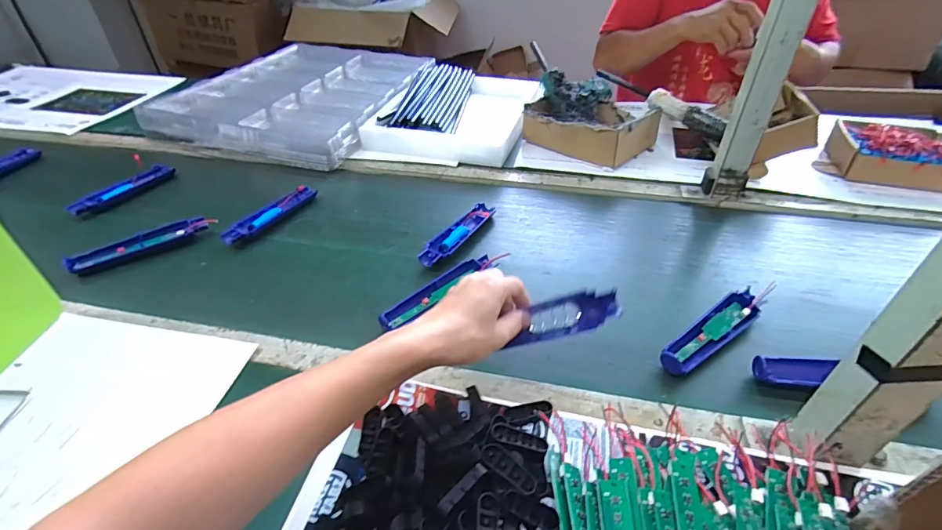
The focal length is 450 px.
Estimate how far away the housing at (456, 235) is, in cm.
65.9
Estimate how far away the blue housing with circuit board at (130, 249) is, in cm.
64.5
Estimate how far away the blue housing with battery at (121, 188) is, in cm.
76.7
